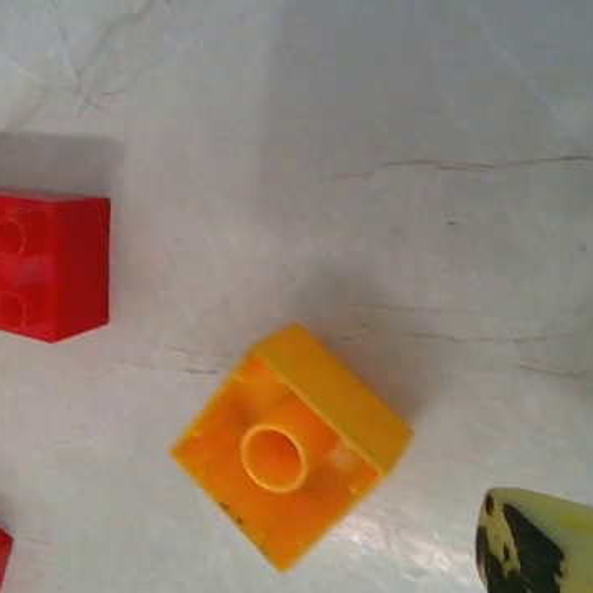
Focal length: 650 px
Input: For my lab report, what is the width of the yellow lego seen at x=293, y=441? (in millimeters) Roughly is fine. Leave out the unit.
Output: 35
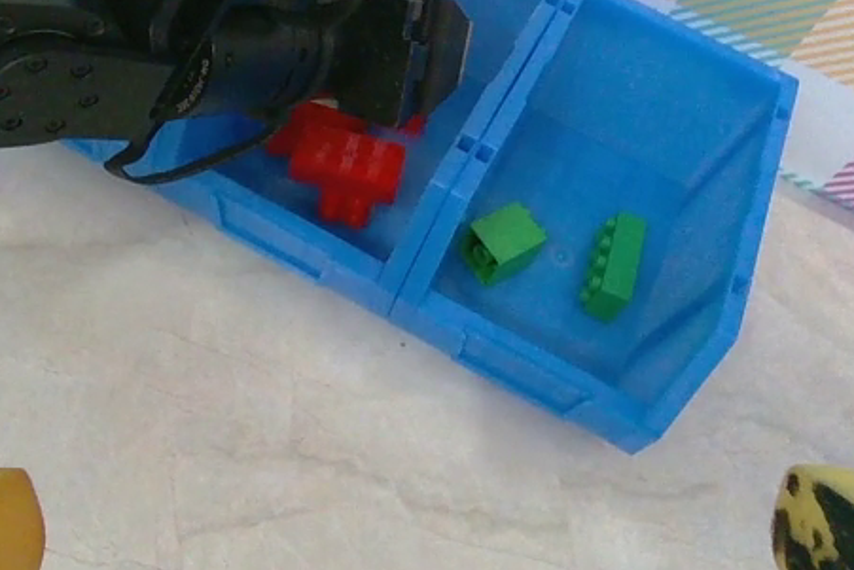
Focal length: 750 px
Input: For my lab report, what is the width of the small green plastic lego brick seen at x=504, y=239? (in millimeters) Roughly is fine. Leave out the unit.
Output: 48
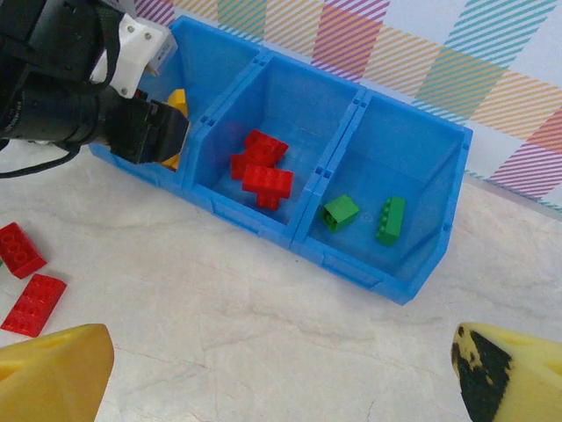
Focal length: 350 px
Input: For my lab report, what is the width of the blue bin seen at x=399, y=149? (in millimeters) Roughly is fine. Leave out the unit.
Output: 151
